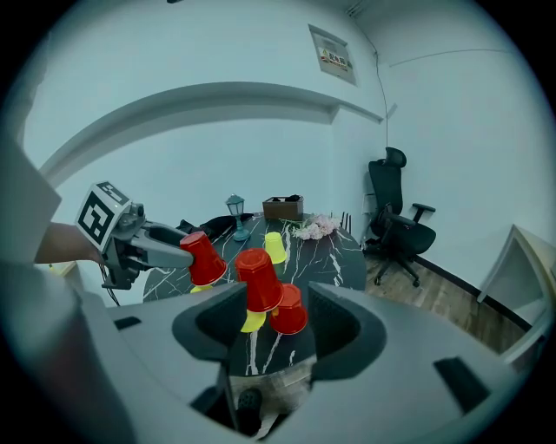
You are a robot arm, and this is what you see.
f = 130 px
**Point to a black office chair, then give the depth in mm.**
[395, 218], 776 millimetres

